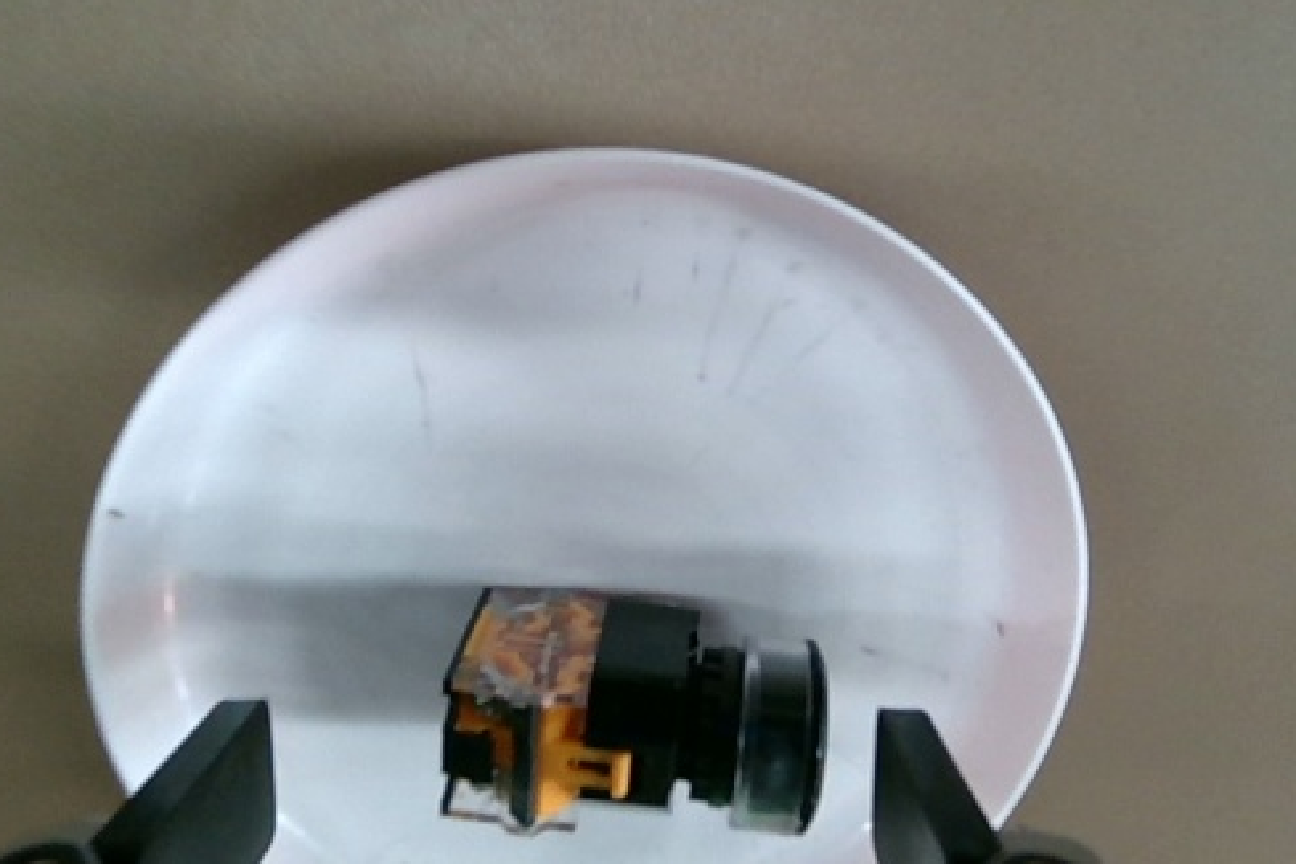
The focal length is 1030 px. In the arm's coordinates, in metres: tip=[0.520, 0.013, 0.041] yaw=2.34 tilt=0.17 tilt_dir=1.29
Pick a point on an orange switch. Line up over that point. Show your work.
Orange switch: at (624, 711)
Spot straight below the gripper: (580, 686)
Error right in the image ≈ 0.007 m
Error up in the image ≈ -0.004 m
Image right, in the arm's axes = (cos(yaw), sin(yaw)) = (cos(2.34), sin(2.34)) = (-0.696, 0.718)
Image up, in the arm's axes = (-sin(yaw), cos(yaw)) = (-0.718, -0.696)
Move = error right · image right + error up · image up = 0.007 · (-0.696, 0.718) + (-0.004) · (-0.718, -0.696) = (-0.002, 0.008) m
Goal = tip + move = (0.520, 0.013) + (-0.002, 0.008) = (0.518, 0.021) m
Distance to move = √((-0.002)² + 0.008²) = 0.008 m
Lined up before the move (within 0.02 m)? 0.008 < 0.02, so yes
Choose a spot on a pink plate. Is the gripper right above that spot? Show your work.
Pink plate: at (592, 329)
Spot straight below the gripper: (580, 686)
Error right in the image ≈ 0.005 m
Error up in the image ≈ 0.057 m
Image right, in the arm's axes = (cos(yaw), sin(yaw)) = (cos(2.34), sin(2.34)) = (-0.696, 0.718)
Image up, in the arm's axes = (-sin(yaw), cos(yaw)) = (-0.718, -0.696)
Move = error right · image right + error up · image up = 0.005 · (-0.696, 0.718) + 0.057 · (-0.718, -0.696) = (-0.044, -0.036) m
Goal = tip + move = (0.520, 0.013) + (-0.044, -0.036) = (0.476, -0.023) m
Distance to move = √((-0.044)² + (-0.036)²) = 0.057 m
Lined up (within 0.02 m)? 0.057 ≥ 0.02, so no
